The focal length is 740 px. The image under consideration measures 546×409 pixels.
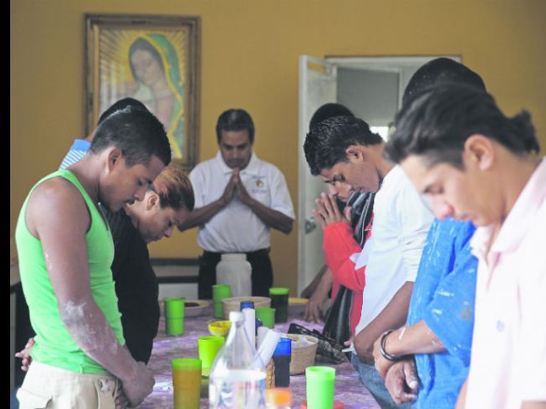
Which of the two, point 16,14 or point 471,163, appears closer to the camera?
point 471,163

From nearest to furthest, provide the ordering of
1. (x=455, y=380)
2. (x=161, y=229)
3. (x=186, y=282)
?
1. (x=455, y=380)
2. (x=161, y=229)
3. (x=186, y=282)

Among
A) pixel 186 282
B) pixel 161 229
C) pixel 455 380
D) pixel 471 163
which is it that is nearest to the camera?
pixel 471 163

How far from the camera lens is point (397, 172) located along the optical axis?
1869 mm

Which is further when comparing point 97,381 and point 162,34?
point 162,34

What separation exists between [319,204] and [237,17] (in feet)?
9.91

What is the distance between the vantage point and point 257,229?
4.44 meters

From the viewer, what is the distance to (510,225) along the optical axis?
108 cm

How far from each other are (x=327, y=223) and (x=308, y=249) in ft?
8.23

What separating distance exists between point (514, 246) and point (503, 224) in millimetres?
36

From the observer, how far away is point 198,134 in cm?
516

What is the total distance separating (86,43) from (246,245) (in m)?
1.93

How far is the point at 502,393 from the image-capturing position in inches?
44.5

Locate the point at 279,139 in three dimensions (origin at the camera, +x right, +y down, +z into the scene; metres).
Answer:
(0.05, -0.46, 5.17)

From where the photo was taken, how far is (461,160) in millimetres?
1079

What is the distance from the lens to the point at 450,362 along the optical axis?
1.40 m

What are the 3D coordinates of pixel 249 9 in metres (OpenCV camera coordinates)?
(-0.16, -1.36, 5.15)

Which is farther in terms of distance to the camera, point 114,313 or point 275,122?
point 275,122

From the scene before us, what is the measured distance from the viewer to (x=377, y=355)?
5.16ft

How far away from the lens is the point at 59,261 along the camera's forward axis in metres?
1.47

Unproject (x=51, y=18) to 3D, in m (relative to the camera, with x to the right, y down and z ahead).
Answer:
(-1.54, -1.30, 5.17)

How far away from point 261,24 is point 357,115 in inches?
45.8

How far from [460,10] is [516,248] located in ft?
14.4
